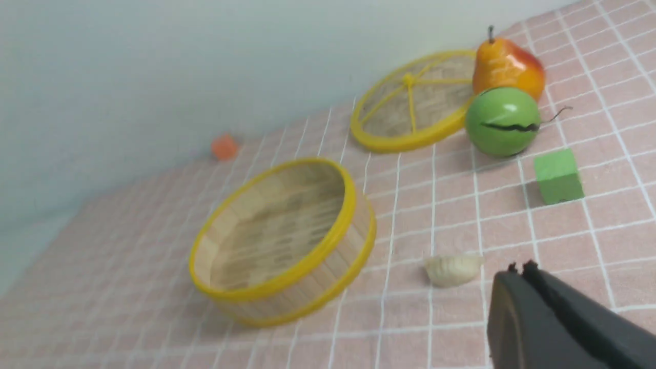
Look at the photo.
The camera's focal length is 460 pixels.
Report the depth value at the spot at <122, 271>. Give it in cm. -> 76.6 centimetres
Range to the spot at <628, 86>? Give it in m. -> 0.504 metres
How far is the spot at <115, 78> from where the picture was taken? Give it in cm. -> 84.6 centimetres
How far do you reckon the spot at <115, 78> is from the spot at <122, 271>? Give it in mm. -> 350 millimetres
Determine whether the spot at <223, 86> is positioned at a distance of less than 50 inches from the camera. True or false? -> true
